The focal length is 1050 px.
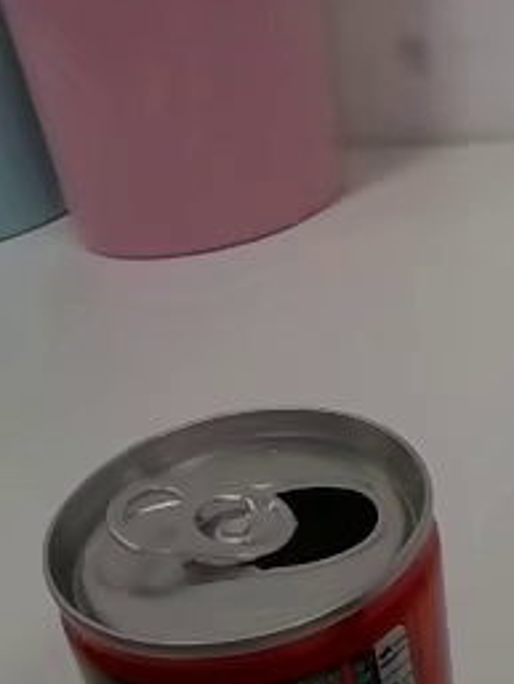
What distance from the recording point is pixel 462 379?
368mm

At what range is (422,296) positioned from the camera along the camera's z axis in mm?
433

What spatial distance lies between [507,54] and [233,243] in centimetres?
17.9

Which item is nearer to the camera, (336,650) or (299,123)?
(336,650)

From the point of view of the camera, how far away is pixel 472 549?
0.282 meters

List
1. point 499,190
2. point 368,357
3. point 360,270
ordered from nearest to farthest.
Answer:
point 368,357
point 360,270
point 499,190

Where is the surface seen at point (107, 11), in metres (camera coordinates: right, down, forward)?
(-0.065, -0.140, 0.483)

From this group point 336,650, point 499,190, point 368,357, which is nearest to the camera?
point 336,650

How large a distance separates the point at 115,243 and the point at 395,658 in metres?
0.432

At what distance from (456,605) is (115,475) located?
0.142 m

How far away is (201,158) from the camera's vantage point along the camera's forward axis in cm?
50.9

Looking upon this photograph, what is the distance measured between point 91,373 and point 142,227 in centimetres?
11.9

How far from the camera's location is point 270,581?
0.127 metres

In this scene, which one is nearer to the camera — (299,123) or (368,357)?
(368,357)

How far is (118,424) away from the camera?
386mm

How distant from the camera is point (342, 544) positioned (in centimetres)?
13.1

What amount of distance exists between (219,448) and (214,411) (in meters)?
0.228

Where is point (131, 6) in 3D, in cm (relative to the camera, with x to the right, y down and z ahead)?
(-5.4, -14.2, 48.1)

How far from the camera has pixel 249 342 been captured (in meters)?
0.428

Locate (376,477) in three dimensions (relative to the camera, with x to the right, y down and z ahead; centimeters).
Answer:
(1.6, 1.9, 14.2)

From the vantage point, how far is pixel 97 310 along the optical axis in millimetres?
490

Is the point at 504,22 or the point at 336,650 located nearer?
the point at 336,650

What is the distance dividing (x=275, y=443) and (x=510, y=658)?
122mm
